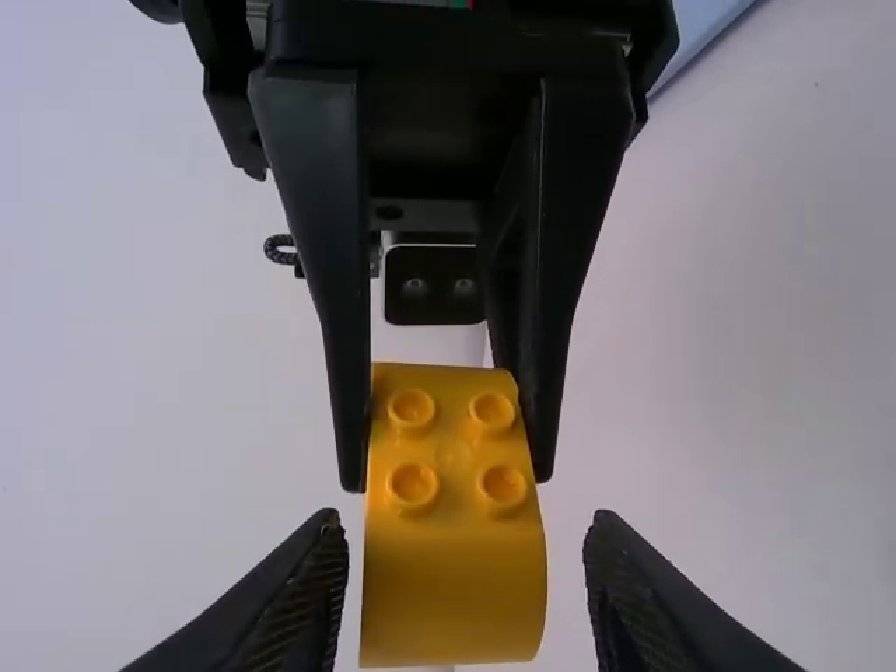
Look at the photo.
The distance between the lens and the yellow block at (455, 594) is 9.1cm.
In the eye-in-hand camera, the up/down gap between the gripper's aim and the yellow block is 0.5cm down.
